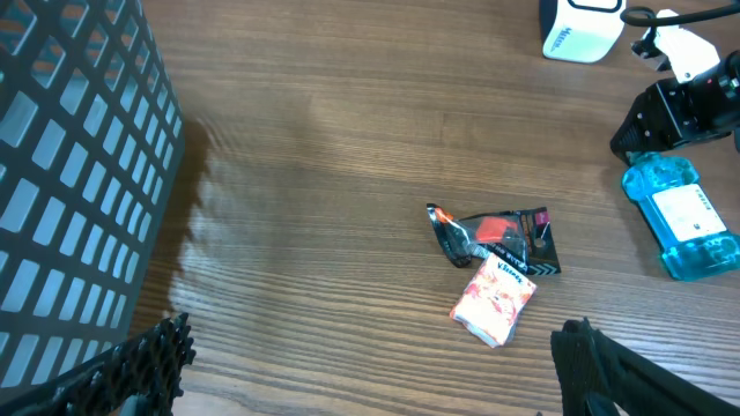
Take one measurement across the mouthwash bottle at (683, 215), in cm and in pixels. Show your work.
True span ~ 14.3 cm
Endpoints: (649, 153), (715, 274)
Span in the image = sqrt((715 - 649)**2 + (274 - 153)**2) = 138 px
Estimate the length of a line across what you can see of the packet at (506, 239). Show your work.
True span ~ 12.6 cm
Endpoints: (437, 237), (553, 241)
Span in the image = sqrt((553 - 437)**2 + (241 - 237)**2) = 116 px
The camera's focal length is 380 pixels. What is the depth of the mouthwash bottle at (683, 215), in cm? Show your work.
Distance from the camera = focal length * true span / span in the image = 380 * 14.3 / 138 = 39.4 cm
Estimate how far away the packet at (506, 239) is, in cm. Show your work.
Distance from the camera = focal length * true span / span in the image = 380 * 12.6 / 116 = 41.3 cm
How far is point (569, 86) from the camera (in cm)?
50.2
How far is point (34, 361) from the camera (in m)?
0.213
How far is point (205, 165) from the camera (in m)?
0.413
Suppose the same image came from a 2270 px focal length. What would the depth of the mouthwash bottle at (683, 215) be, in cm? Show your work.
Distance from the camera = focal length * true span / span in the image = 2270 * 14.3 / 138 = 235.2 cm
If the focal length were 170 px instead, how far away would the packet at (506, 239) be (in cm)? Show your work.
Distance from the camera = focal length * true span / span in the image = 170 * 12.6 / 116 = 18.5 cm
